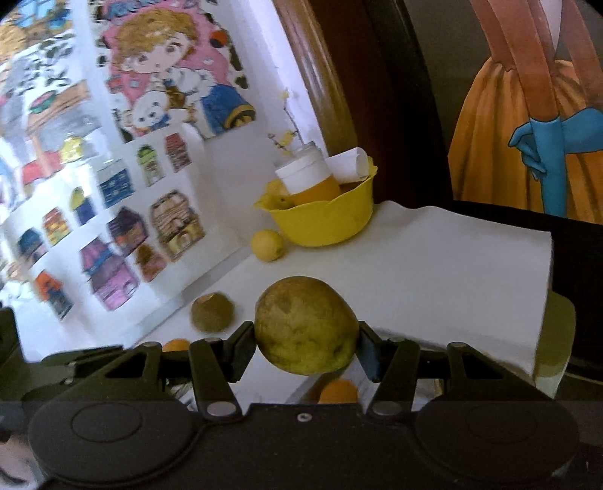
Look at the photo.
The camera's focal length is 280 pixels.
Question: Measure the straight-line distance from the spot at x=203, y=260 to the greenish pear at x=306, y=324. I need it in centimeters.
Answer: approx 39.5 centimetres

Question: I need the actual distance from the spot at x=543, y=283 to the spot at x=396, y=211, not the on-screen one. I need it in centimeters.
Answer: Just about 29.7 centimetres.

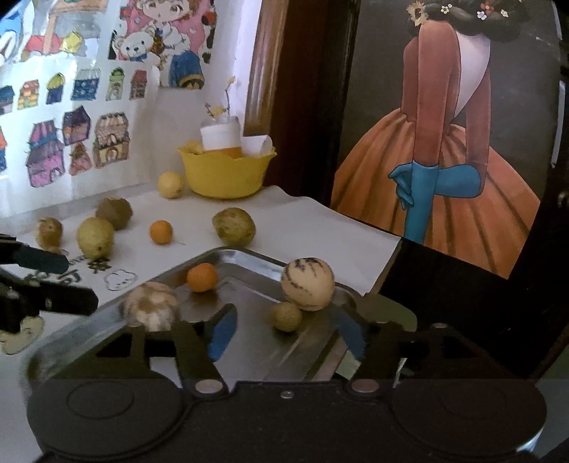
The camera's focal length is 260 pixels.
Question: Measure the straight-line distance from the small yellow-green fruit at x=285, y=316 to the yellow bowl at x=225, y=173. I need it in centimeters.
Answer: approx 33.1 centimetres

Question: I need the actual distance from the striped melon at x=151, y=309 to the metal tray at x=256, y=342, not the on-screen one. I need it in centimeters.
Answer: Just about 9.4 centimetres.

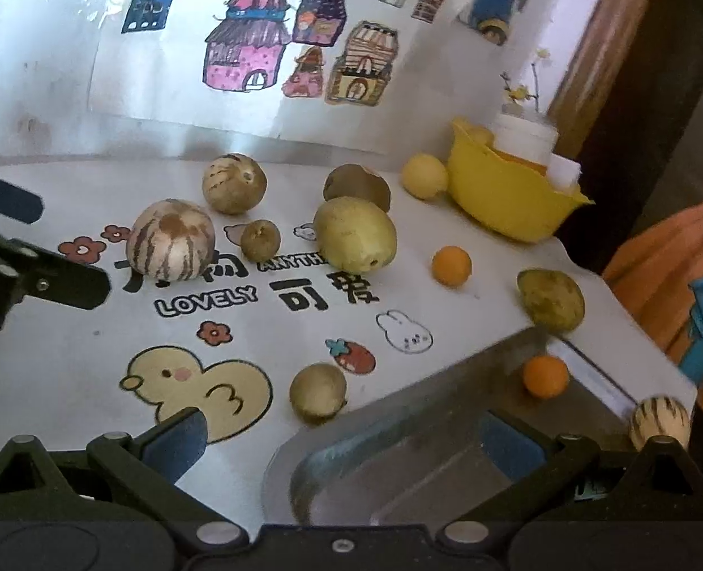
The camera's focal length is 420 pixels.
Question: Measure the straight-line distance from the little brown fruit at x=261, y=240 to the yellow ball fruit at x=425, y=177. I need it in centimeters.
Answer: approx 28.8 centimetres

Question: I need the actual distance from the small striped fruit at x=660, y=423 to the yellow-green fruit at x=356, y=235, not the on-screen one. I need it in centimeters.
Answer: Just about 25.9 centimetres.

